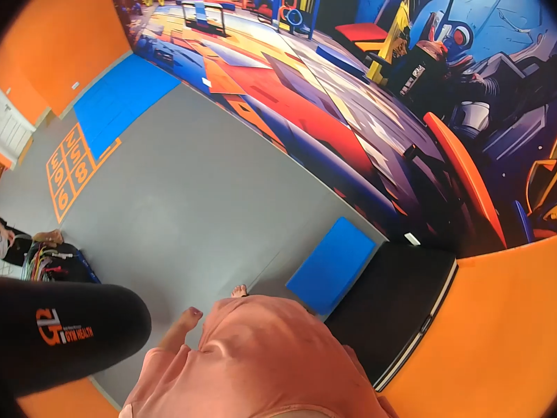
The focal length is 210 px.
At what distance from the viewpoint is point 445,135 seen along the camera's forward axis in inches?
23.69

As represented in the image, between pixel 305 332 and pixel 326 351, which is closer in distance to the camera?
pixel 326 351

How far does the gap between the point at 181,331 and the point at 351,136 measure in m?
1.13

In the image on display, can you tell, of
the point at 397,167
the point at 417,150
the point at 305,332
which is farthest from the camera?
the point at 397,167

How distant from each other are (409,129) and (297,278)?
1.08 metres

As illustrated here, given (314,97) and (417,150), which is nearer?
(417,150)

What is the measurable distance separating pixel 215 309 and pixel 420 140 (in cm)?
101.7

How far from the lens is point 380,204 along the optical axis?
1.30m

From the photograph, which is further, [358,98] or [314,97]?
[314,97]

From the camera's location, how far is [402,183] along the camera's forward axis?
102.5 cm

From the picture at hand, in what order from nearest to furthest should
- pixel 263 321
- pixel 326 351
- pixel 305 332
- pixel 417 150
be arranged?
pixel 326 351, pixel 305 332, pixel 263 321, pixel 417 150

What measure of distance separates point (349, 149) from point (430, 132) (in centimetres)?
51.7

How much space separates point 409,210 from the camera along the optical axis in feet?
3.73

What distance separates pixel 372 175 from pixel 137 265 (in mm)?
1796

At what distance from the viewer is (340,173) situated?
4.503ft

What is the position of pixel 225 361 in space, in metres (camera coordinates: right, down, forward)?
(-0.075, 0.211, 0.235)

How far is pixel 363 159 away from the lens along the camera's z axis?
1112 mm

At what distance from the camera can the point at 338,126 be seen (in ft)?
3.43

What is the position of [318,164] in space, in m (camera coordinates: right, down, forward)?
(0.288, -0.327, 1.523)

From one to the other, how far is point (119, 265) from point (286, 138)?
64.50 inches

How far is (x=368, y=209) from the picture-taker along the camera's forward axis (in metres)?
1.44

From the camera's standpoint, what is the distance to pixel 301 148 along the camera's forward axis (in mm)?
1507

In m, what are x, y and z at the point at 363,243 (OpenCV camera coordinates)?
(0.638, 0.257, 1.512)
